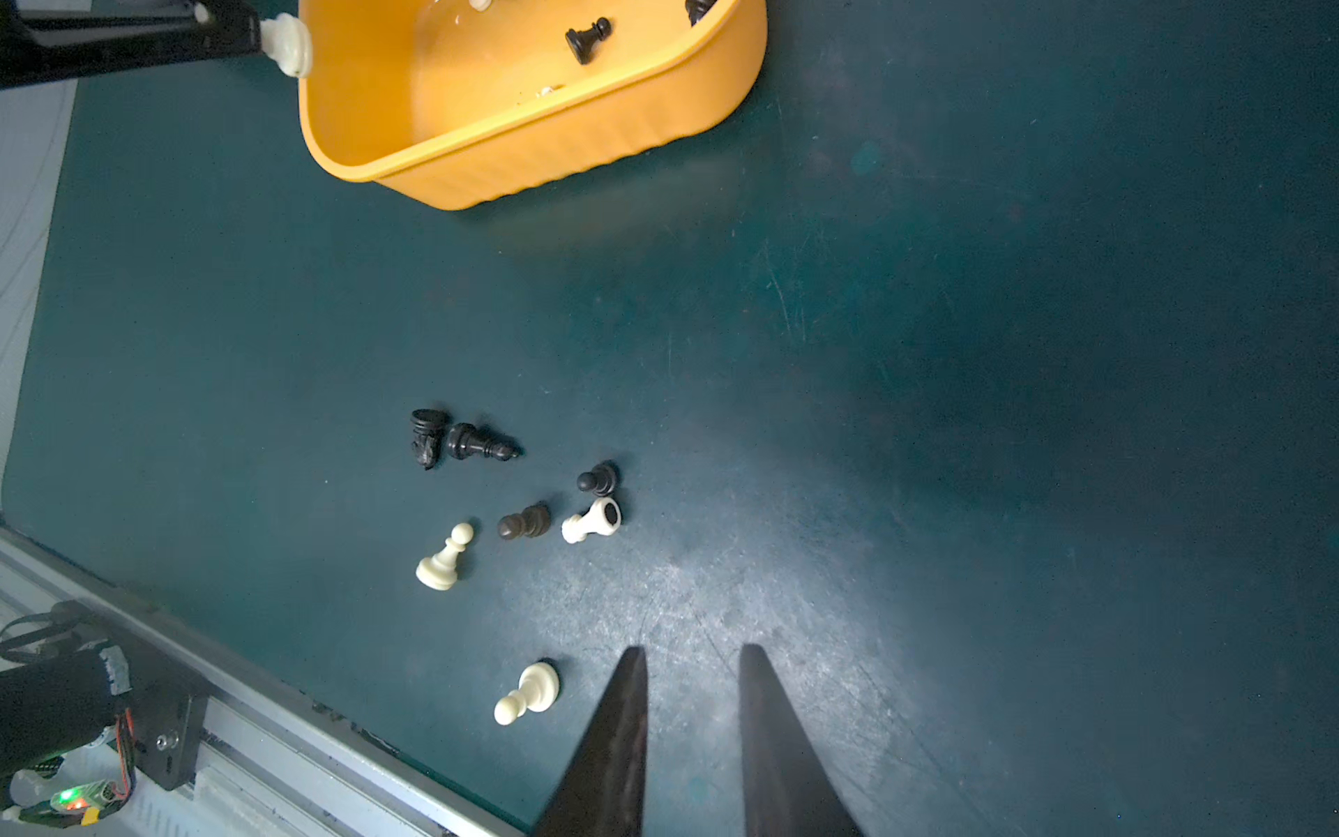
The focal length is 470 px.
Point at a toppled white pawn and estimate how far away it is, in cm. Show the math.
Pixel: (602, 521)
Edge pixels: (567, 541), (618, 507)
Size in the image = sqrt((618 - 567)**2 + (541 - 507)**2) = 61 px
Actual size ~ 3.1 cm
Distance = focal length * actual size / size in the image = 470 * 3.1 / 61 = 23.9 cm
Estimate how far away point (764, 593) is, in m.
0.219
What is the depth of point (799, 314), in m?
0.224
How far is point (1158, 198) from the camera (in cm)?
18.3
